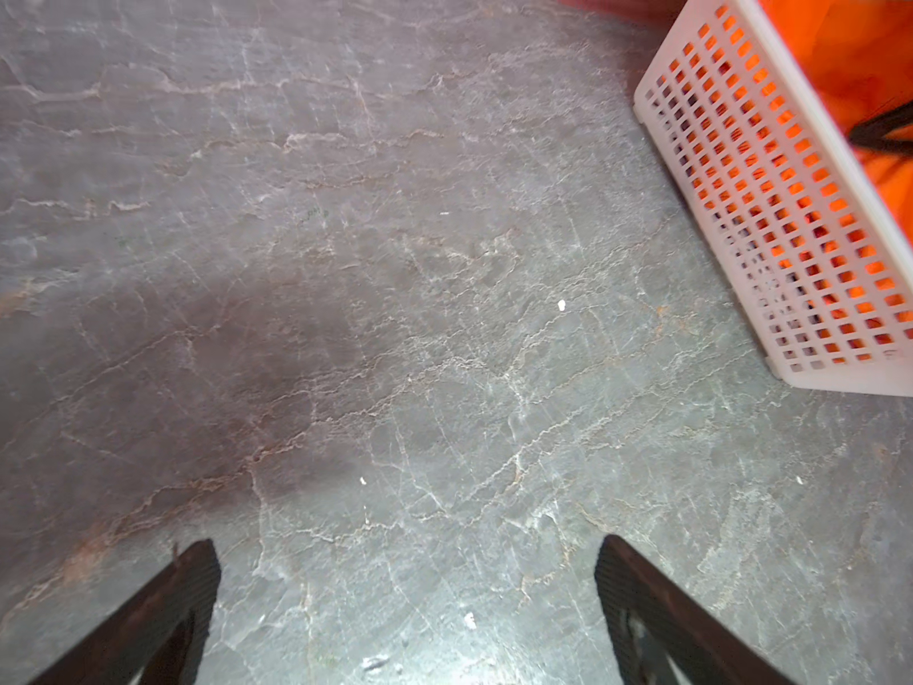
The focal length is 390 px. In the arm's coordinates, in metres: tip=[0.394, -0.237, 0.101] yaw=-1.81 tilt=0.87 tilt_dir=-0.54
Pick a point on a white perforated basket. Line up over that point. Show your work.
White perforated basket: at (850, 315)
Going straight down, the gripper lands at: (336, 529)
Error right in the picture ≈ 0.322 m
Error up in the picture ≈ 0.117 m
Picture right, in the arm's axes = (cos(yaw), sin(yaw)) = (cos(-1.81), sin(-1.81)) = (-0.237, -0.972)
Picture up, in the arm's axes = (-sin(yaw), cos(yaw)) = (0.972, -0.237)
Move = error right · picture right + error up · picture up = 0.322 · (-0.237, -0.972) + 0.117 · (0.972, -0.237) = (0.037, -0.341) m
Goal = tip + move = (0.394, -0.237) + (0.037, -0.341) = (0.431, -0.578) m
Distance to move = √(0.037² + (-0.341)²) = 0.343 m
Already lined up (within 0.02 m)? 0.343 ≥ 0.02, so no
